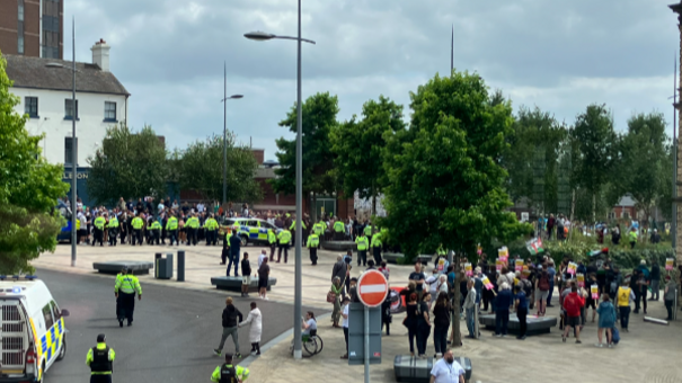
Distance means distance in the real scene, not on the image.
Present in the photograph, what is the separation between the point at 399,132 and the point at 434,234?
26918mm

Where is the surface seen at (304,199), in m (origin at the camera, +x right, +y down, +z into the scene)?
(-2.63, 0.61, 77.60)

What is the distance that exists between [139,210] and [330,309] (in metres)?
28.9

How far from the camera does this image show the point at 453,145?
28330 millimetres

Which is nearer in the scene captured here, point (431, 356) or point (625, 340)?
point (431, 356)

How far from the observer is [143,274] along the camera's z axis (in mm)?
41106

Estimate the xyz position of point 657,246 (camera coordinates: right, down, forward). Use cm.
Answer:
(1502, 260, 5168)

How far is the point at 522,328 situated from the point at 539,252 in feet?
48.6

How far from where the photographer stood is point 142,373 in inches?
916

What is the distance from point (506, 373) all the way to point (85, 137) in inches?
2077

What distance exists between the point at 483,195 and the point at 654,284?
15.1 metres

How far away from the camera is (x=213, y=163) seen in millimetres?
71767

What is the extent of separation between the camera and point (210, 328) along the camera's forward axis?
29614 millimetres

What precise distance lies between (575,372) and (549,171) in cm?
5534

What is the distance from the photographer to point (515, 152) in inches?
3006

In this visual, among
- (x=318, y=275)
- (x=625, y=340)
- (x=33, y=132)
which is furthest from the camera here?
(x=33, y=132)

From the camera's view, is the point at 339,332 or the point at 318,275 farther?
the point at 318,275

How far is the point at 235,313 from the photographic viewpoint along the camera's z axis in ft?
81.5

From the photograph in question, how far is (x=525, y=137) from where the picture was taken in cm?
8076

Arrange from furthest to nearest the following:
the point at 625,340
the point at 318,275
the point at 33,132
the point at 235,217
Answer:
the point at 33,132 → the point at 235,217 → the point at 318,275 → the point at 625,340

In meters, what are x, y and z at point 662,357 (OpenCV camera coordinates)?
(8.48, 4.40, 28.80)

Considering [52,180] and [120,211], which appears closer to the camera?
[52,180]

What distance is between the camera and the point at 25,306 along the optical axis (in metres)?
20.3
